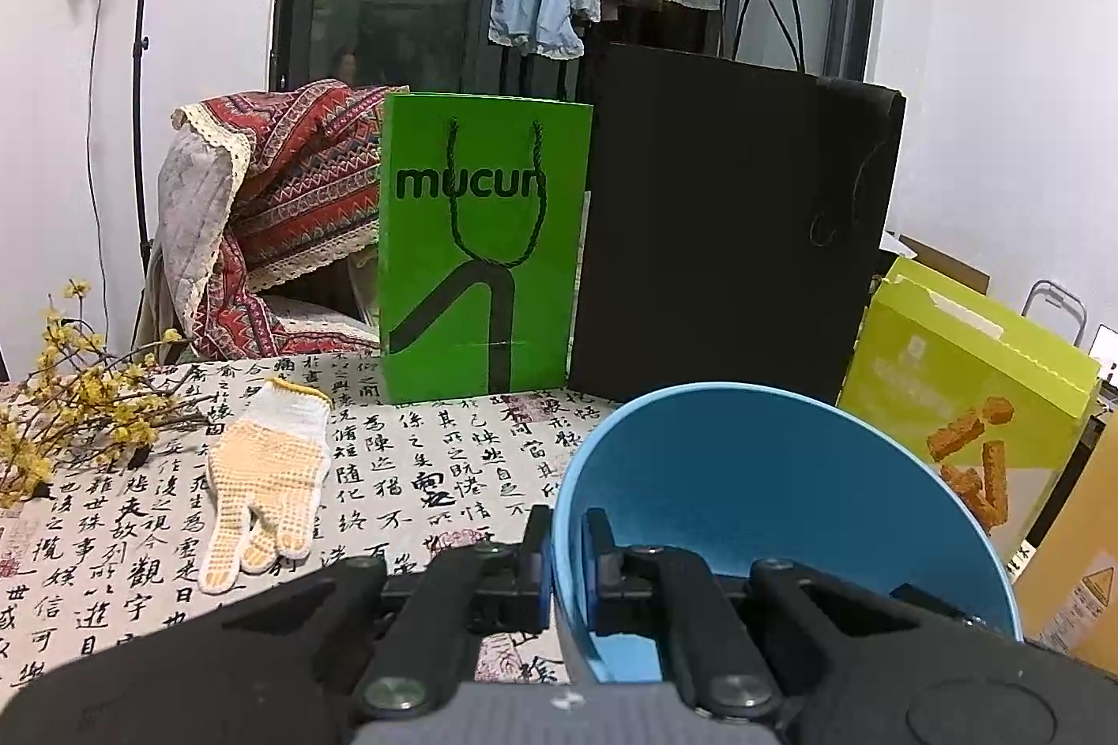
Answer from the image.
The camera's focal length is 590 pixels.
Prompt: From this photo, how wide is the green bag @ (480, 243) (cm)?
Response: 18.3

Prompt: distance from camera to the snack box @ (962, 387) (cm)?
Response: 39.6

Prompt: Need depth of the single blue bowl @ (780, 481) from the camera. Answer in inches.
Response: 8.3

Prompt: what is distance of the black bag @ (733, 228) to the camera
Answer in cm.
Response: 48.9

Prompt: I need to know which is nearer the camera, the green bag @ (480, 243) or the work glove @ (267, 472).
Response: work glove

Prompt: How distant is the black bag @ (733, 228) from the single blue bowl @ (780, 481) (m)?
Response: 0.329

